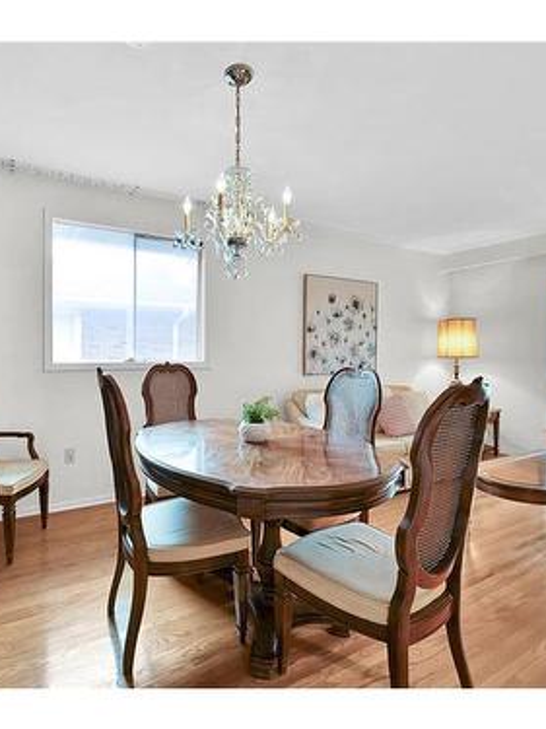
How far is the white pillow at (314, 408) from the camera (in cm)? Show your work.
Edges: (315, 392), (314, 427)
Physical size: about 31.1 cm
Size in the image = sqrt((315 - 314)^2 + (427 - 392)^2) = 35 px
Focal length: about 440 px
Distance = focal length * physical size / size in the image = 440 * 31.1 / 35 = 391.0 cm
